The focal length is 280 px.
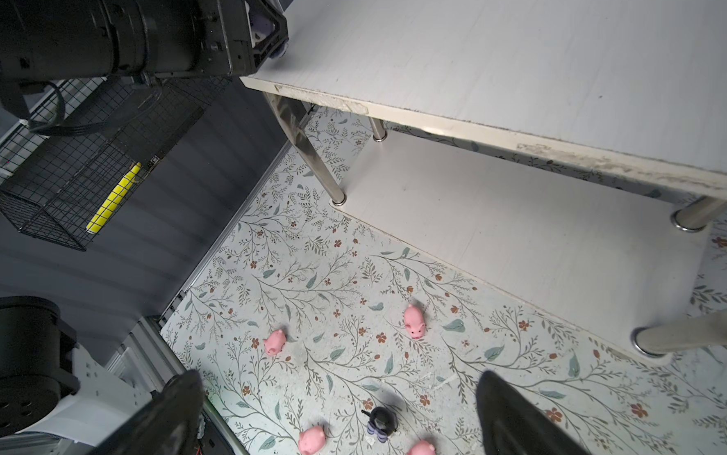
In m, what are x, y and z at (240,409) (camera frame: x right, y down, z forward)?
(-0.227, 0.312, 0.487)

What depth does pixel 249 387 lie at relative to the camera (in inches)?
19.68

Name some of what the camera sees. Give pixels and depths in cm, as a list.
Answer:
- pigs (414,321): 45.4 cm
- mat (301,260): 58.9 cm

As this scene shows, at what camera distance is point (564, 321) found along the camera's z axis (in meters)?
0.374

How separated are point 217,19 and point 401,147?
421 millimetres

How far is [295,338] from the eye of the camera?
0.518 m

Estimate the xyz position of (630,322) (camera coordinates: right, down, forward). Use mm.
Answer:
(312, 105, 354)

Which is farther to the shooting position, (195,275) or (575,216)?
(195,275)

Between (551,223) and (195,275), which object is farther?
(195,275)

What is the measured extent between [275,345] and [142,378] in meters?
0.349

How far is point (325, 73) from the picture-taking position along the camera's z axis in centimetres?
25.8

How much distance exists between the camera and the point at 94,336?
0.572 meters

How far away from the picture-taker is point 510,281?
40.5cm

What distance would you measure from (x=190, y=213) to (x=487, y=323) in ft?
2.246

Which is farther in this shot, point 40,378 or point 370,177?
point 370,177

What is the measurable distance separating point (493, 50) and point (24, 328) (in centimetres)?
44.6

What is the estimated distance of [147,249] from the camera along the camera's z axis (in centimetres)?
60.2

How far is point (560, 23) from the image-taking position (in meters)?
0.202
